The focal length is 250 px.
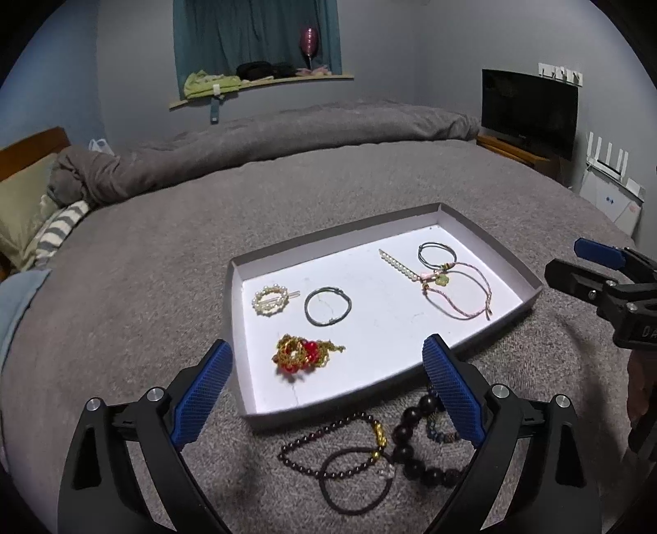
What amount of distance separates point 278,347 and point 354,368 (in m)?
0.07

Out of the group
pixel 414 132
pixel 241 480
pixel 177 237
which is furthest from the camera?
pixel 414 132

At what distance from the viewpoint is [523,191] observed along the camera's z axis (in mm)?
444

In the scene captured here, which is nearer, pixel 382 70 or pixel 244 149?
pixel 244 149

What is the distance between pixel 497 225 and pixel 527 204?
16.1cm

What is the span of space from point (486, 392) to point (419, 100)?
8.993 ft

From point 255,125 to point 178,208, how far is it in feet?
1.38

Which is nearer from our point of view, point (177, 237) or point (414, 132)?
point (177, 237)

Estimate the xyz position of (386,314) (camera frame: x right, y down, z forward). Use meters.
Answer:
(0.056, 0.042, 0.235)

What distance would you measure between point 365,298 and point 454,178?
428 mm

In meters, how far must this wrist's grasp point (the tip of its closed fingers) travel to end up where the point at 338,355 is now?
0.09

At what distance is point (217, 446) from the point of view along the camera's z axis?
146 mm

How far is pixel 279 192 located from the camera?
1.635ft

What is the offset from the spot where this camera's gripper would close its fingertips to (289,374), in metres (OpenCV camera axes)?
(-0.032, 0.050, 0.065)

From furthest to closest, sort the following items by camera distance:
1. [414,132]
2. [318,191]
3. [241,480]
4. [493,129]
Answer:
1. [493,129]
2. [414,132]
3. [318,191]
4. [241,480]

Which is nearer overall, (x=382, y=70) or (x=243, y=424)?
(x=243, y=424)

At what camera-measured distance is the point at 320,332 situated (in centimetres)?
22.7

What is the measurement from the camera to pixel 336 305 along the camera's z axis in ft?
0.82

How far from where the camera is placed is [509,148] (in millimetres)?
1021

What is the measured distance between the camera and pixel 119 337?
0.23 metres

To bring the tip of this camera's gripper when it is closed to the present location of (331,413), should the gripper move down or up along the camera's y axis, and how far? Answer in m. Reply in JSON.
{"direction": "down", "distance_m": 0.069}

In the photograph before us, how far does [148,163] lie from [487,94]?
1.90 metres

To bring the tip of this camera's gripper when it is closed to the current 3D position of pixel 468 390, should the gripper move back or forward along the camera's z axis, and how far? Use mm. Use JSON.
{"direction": "back", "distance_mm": 60}

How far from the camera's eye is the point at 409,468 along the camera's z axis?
12.2cm

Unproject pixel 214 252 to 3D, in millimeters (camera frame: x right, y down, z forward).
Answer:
(-169, -27, 347)

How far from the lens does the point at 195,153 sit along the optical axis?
647 mm

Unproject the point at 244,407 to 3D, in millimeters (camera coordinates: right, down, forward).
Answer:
(-59, 96, 154)
